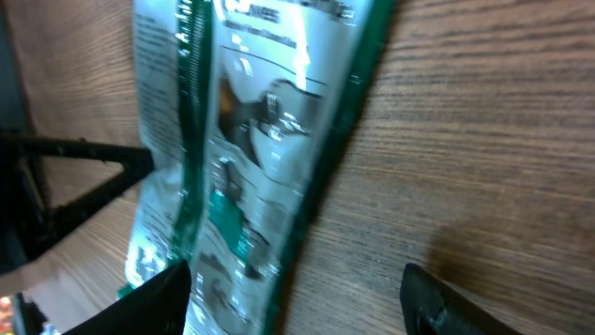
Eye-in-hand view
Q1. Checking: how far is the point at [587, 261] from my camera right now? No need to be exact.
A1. I'd estimate 8 cm.

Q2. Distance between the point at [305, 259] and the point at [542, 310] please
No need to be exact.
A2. Close to 8 cm.

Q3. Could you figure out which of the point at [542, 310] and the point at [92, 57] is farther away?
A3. I think the point at [92, 57].

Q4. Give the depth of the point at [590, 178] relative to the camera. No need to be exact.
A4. I'd estimate 7 cm.

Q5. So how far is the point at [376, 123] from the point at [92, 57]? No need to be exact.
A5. roughly 23 cm

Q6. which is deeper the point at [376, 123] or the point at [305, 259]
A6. Looks like the point at [305, 259].

